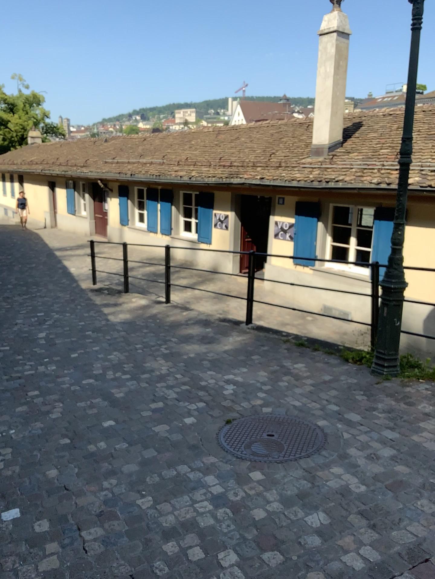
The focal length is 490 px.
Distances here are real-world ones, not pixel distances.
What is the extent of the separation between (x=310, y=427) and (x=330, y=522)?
105cm

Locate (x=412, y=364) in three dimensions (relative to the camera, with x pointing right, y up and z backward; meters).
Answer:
(1.84, -0.72, -4.61)

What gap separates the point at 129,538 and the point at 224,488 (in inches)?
23.2

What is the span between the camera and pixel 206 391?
421 cm

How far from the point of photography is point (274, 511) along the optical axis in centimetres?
246

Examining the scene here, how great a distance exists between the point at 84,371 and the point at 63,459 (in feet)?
5.75

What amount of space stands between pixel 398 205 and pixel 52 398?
3366 mm

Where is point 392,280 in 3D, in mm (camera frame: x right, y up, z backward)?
(1529, 65, -4289)

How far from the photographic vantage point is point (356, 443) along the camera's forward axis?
3.13m

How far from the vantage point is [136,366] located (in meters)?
4.93

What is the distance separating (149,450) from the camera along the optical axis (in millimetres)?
3152

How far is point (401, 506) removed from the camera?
246 centimetres

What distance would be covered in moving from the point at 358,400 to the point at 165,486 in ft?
5.89

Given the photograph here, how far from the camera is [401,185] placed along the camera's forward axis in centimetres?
406

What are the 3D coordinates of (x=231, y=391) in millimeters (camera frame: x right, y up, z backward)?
(109, -892, -4188)

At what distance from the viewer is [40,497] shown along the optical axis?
2.68 m

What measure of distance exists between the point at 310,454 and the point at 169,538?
1075mm

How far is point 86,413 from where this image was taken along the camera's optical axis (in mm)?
3783
